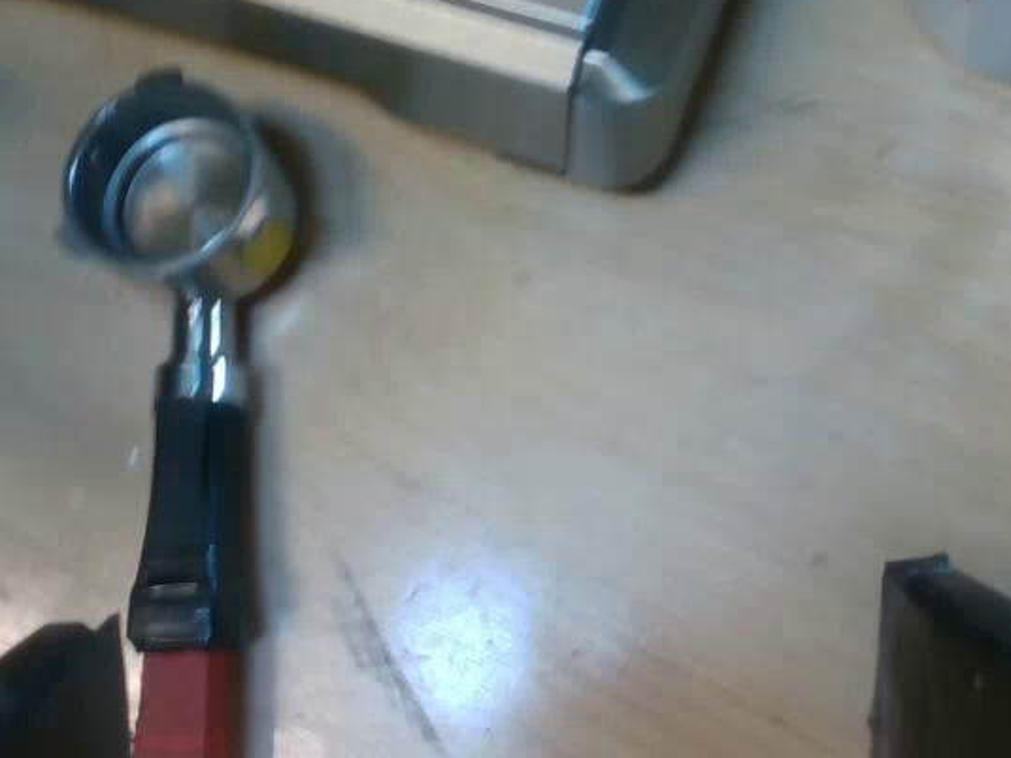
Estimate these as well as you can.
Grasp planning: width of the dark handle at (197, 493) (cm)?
3.0 cm
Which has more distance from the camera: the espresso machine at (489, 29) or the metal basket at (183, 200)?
The metal basket
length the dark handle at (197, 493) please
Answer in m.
0.069 m
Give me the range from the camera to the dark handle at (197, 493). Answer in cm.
32.0 cm
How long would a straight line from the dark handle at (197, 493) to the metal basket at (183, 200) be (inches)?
3.5 in
